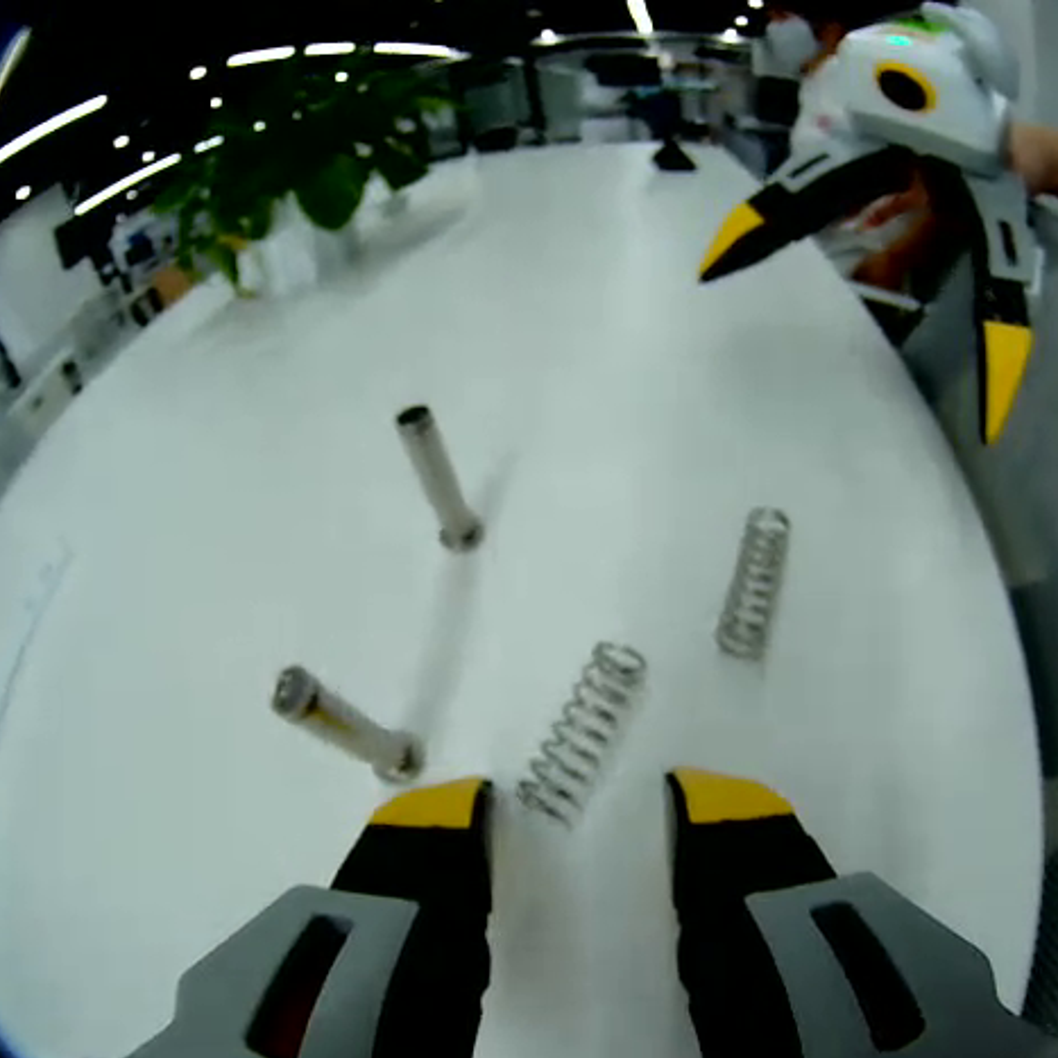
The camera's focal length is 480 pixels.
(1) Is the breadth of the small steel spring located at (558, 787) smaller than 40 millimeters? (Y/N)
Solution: Y
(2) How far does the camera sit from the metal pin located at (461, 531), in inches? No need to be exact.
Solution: 7 inches
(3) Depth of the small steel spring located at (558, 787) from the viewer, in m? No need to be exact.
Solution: 0.12 meters
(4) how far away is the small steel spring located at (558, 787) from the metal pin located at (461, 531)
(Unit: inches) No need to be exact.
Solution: 4 inches
